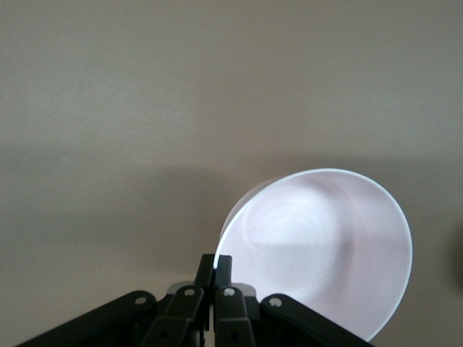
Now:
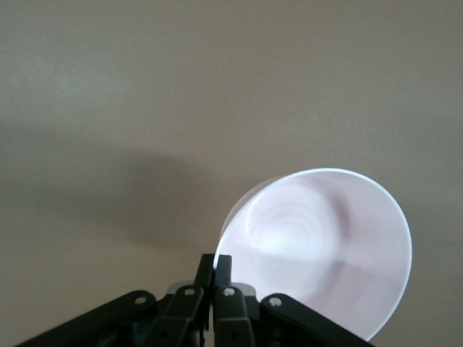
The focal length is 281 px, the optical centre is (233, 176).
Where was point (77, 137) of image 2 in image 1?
[233, 185]
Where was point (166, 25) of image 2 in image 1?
[317, 36]
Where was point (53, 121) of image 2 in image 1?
[205, 172]
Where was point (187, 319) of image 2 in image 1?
on the gripper
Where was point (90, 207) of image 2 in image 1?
hidden
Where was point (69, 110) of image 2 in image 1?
[222, 156]
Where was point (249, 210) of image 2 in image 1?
moved
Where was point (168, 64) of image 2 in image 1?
[324, 82]
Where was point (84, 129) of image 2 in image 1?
[240, 175]
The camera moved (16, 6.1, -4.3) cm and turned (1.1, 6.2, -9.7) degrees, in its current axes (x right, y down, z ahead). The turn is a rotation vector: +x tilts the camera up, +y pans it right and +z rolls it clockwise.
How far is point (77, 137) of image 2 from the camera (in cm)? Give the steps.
Match in image 1: (233, 185)
Lens distortion: small
Without the rotation = (233, 185) rotated by (-1.1, -6.2, 9.7) degrees = (201, 188)
Parallax in x = 201 - 77 = 124 px
Pixels from centre = 201 - 233 = -32 px
Depth = (focal length * move right - pixels from centre * move ahead) / parallax = (281 * 16 - (-32) * (-4.3)) / 124 = (4496 - 137.6) / 124 = 4358.4 / 124 = 35.1 cm
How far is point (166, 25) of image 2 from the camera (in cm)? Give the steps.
Match in image 1: (317, 36)
Lens distortion: small
Without the rotation = (317, 36) rotated by (-1.1, -6.2, 9.7) degrees = (305, 60)
Parallax in x = 305 - 166 = 139 px
Pixels from centre = 305 - 233 = 72 px
Depth = (focal length * move right - pixels from centre * move ahead) / parallax = (281 * 16 - 72 * (-4.3)) / 139 = (4496 - (-309.6)) / 139 = 4805.6 / 139 = 34.6 cm
